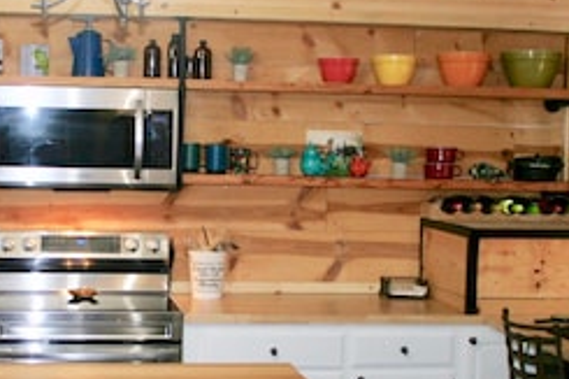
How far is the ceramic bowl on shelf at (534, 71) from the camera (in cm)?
450.4
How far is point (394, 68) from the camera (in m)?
4.488
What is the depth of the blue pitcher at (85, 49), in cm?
435.9
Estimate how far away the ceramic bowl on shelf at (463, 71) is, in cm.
451.2
